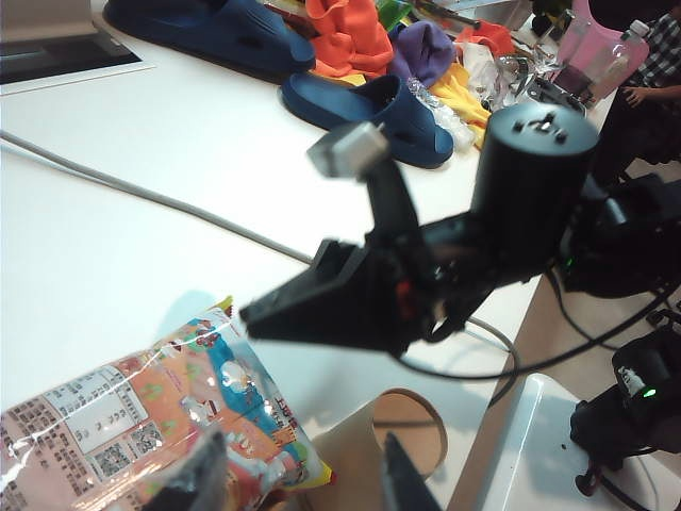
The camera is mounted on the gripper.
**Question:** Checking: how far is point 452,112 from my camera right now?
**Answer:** 83.6 cm

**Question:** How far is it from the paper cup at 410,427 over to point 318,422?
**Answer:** 10.8 cm

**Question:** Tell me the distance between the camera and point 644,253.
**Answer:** 27.5 cm

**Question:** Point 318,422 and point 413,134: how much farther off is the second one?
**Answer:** 31.9 cm

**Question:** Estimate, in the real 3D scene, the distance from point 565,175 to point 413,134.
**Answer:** 47.8 cm

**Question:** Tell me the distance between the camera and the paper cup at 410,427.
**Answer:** 29.8 cm

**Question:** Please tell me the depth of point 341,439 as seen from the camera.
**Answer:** 31.1 cm

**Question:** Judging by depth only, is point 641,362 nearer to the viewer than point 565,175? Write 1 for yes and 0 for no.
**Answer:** 0

